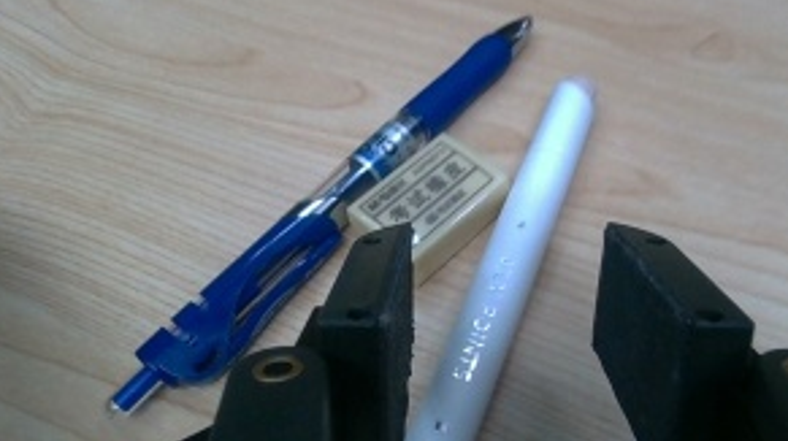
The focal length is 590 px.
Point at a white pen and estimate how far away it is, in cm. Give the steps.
Pixel: (502, 288)
Edges: (458, 322), (511, 344)
Apparent size = sqrt((511 - 458)^2 + (344 - 322)^2) = 57 px
Physical size: about 1.2 cm
Distance from the camera = focal length * physical size / apparent size = 590 * 1.2 / 57 = 12.4 cm
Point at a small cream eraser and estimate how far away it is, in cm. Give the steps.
Pixel: (426, 198)
Edges: (396, 168), (467, 239)
Apparent size = sqrt((467 - 396)^2 + (239 - 168)^2) = 100 px
Physical size: about 2.4 cm
Distance from the camera = focal length * physical size / apparent size = 590 * 2.4 / 100 = 14.2 cm
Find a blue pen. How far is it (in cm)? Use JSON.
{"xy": [323, 215], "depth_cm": 13.8}
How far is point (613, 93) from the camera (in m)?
0.168
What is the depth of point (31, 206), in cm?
15.6
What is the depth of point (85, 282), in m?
0.142
